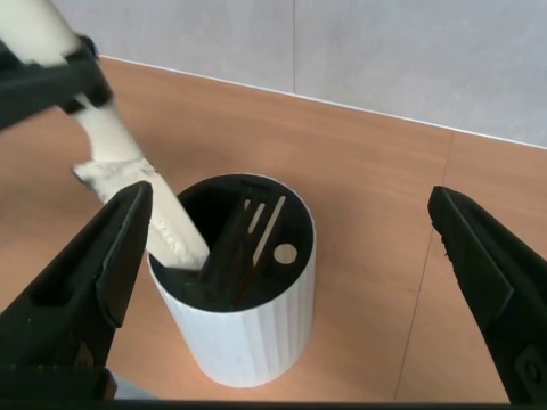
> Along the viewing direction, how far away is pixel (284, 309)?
About 307 mm
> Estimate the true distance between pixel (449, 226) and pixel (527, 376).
About 45 mm
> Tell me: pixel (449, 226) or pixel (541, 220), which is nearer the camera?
Pixel (449, 226)
